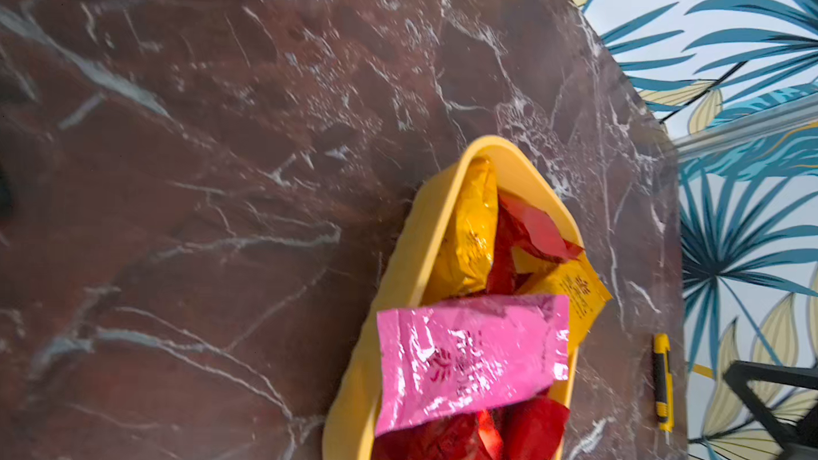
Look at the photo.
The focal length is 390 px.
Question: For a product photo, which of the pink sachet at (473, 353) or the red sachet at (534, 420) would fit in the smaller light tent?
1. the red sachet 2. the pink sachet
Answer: 1

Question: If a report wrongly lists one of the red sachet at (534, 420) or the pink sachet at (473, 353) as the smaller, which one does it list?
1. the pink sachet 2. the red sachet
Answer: 1

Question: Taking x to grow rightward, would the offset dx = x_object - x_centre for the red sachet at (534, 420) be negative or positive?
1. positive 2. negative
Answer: 1

